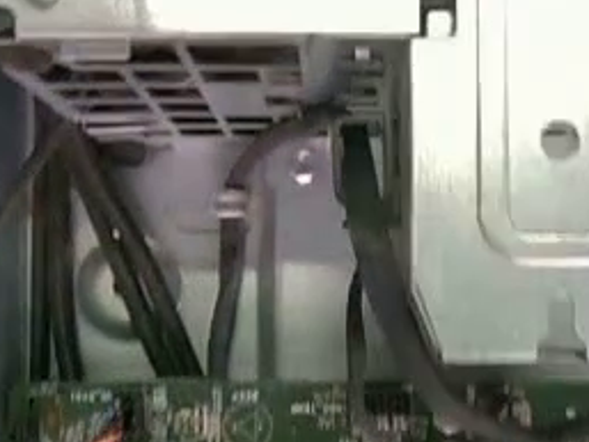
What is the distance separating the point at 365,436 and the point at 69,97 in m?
0.107

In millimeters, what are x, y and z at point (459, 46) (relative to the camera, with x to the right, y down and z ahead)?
(27, -28, 152)

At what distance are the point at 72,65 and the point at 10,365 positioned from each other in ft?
0.308

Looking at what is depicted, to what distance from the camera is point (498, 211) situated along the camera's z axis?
148mm

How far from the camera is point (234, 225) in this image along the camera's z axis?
0.248 metres

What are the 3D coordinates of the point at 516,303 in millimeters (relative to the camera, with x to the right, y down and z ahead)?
(36, 13, 146)

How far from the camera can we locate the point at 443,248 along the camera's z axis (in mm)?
148

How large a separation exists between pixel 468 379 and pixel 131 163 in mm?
107

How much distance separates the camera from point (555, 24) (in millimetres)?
151

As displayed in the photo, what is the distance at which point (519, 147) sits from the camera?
14.9 cm

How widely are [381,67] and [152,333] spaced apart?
10.5cm

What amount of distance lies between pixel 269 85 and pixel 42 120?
7.2 centimetres

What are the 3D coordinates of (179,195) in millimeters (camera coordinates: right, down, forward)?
(-31, -6, 253)

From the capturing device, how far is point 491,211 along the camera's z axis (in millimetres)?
148

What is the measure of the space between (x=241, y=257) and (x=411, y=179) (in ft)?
0.342

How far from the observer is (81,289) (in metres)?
0.250

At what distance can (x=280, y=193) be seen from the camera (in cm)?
24.8

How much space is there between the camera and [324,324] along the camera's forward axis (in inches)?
9.60
